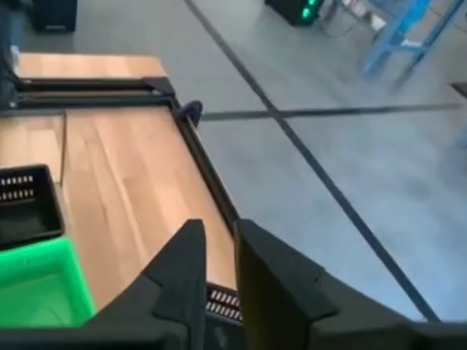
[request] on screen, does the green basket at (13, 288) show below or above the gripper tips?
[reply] Below.
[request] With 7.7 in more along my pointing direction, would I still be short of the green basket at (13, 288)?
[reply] Yes.
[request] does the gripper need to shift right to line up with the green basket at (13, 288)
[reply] No.
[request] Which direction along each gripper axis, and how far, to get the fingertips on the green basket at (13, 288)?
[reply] 8.2 in left; 9.4 in down; 11.7 in forward.
